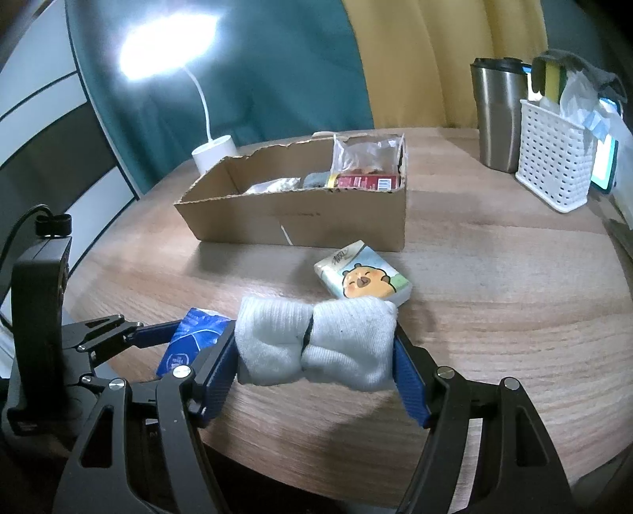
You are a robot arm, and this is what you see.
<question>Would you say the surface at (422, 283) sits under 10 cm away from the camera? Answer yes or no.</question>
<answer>no</answer>
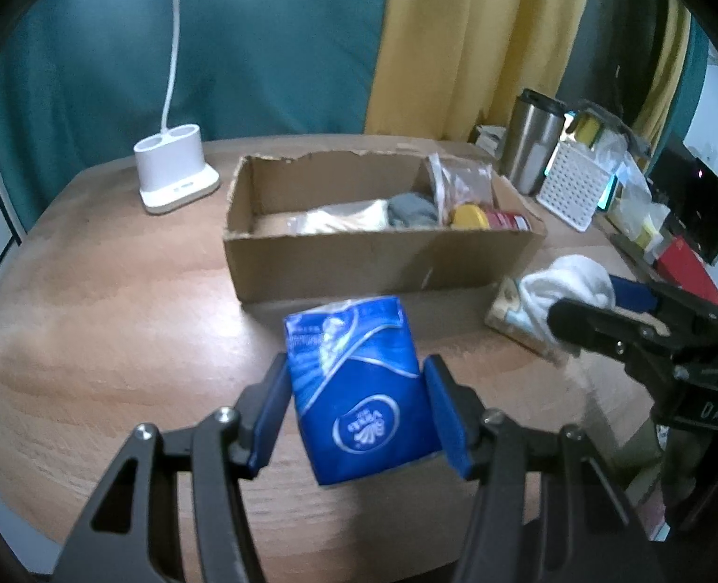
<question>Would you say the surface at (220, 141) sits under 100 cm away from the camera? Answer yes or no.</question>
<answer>yes</answer>
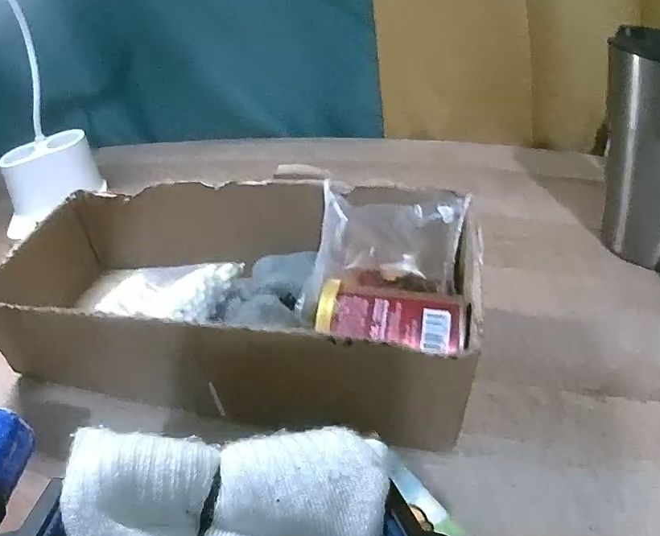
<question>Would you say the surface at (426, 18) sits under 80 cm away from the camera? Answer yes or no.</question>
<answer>yes</answer>
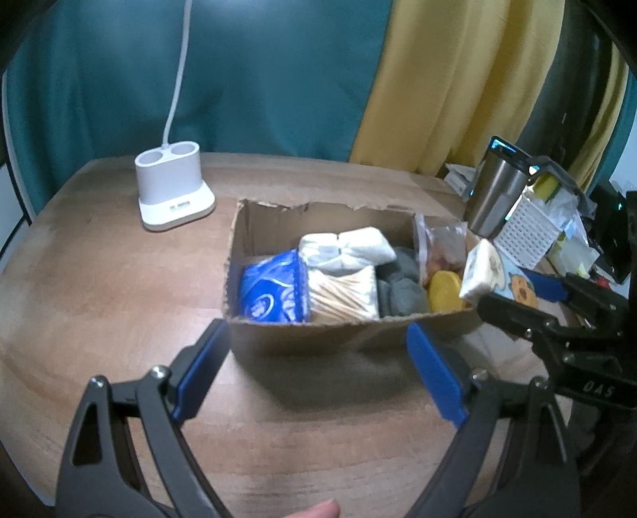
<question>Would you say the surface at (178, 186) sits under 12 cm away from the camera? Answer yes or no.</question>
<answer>no</answer>
